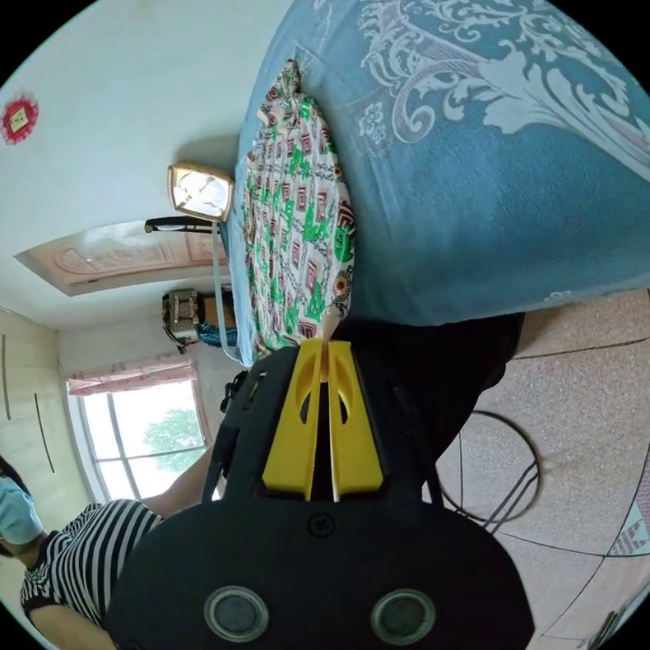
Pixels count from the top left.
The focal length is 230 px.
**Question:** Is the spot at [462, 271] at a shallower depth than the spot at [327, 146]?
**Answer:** Yes

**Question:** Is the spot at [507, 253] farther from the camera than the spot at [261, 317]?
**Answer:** No

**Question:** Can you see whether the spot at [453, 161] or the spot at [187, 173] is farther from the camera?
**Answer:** The spot at [187, 173]

